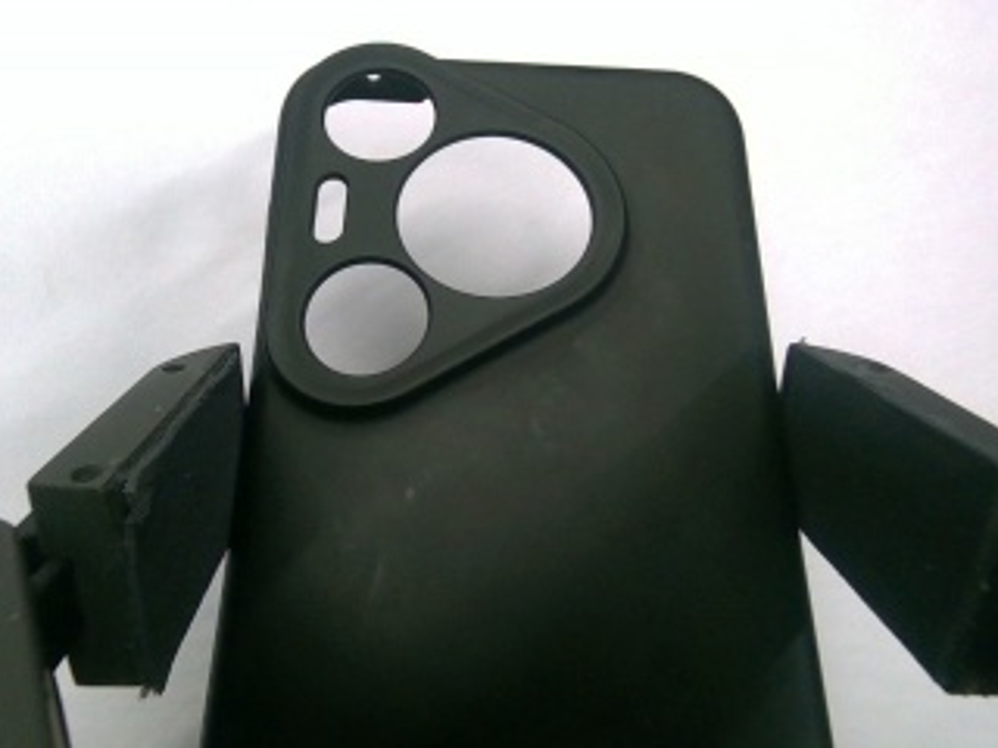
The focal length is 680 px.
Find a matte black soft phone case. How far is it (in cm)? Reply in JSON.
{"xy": [516, 578], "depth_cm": 8.6}
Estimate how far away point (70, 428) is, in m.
0.137
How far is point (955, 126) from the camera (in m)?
0.196
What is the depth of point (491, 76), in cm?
10.5
